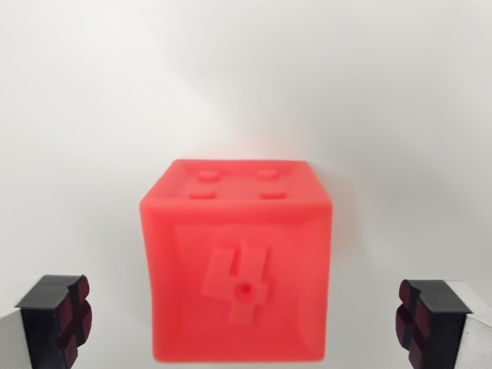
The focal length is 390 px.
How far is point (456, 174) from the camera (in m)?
0.160
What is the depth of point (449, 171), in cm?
16.0
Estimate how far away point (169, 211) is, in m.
0.109
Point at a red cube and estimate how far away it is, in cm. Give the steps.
Location: (238, 230)
Endpoints: (147, 260), (329, 260)
Apparent size = 329 - 147 = 182 px
Physical size ≈ 5.3 cm
Distance from the camera = focal length * physical size / apparent size = 390 * 5.3 / 182 = 11.4 cm
